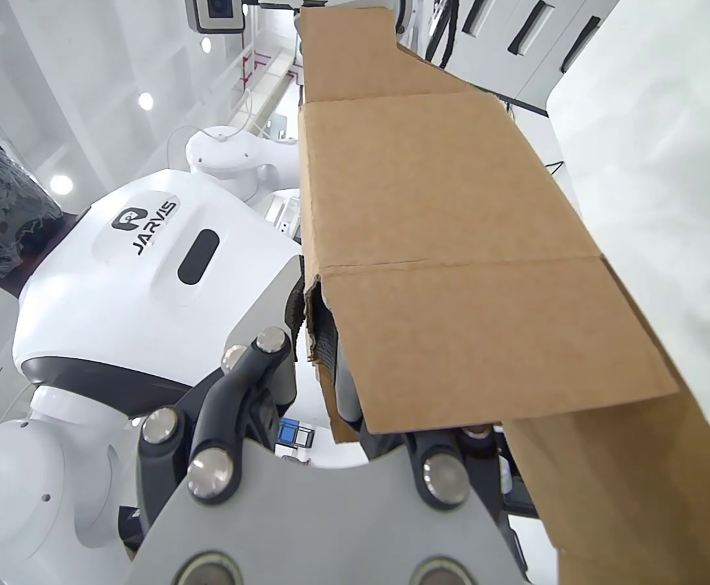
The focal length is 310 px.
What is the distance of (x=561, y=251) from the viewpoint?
3.25 inches

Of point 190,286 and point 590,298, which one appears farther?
point 190,286

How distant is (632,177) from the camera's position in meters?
0.365

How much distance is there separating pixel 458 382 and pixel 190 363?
0.290 metres

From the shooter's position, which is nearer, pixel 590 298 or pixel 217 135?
pixel 590 298

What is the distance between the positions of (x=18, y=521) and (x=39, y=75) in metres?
4.605

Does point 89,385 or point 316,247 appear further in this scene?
point 89,385

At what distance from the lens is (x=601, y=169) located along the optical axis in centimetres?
41.2

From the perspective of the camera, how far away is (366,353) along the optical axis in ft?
0.238

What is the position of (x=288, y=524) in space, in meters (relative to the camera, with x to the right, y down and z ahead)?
(-0.012, 0.041, 0.056)

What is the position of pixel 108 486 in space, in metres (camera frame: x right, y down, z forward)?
(-0.242, 0.191, 0.292)

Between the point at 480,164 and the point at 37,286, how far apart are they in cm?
42.2

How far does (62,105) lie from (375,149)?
481.1 cm

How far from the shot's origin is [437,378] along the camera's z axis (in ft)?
0.230

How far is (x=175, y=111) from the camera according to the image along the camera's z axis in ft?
13.554

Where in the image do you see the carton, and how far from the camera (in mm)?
[452,192], 94 mm

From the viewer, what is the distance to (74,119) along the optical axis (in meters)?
3.115

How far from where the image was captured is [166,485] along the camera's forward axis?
61mm
